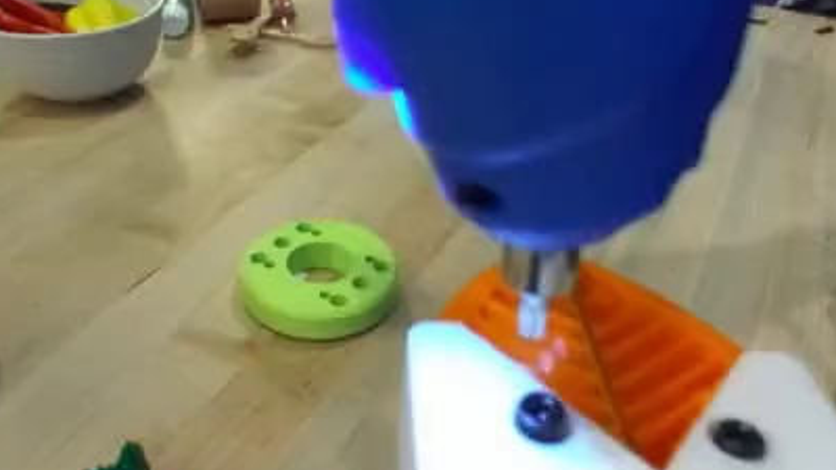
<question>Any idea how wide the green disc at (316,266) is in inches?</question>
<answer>3 inches</answer>
